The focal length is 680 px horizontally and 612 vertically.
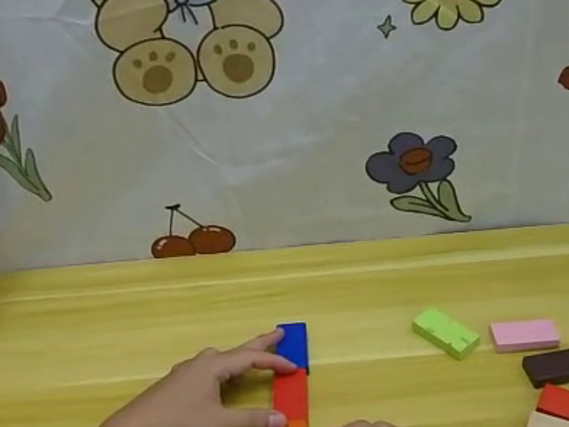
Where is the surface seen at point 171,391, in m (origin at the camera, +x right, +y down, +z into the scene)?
(-0.093, 0.164, 0.579)

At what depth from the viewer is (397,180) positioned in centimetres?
73.6

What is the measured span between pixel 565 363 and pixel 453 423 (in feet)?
0.404

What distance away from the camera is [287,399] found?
1.995 feet

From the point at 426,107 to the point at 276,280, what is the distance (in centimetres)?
25.8

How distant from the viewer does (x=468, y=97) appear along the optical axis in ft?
2.194

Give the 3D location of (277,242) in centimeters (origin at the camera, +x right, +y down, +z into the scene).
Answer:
(-0.6, 3.8, 80.5)

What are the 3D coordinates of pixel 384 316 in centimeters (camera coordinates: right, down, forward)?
(10.1, 11.3, 67.7)

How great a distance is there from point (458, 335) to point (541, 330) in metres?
0.079

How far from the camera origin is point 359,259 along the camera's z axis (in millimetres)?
756

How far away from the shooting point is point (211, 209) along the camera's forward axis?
76.8 cm

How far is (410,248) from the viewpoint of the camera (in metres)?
0.772

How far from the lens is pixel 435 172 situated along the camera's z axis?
2.376ft

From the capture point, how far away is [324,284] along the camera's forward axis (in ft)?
2.371

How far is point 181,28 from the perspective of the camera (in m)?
0.631
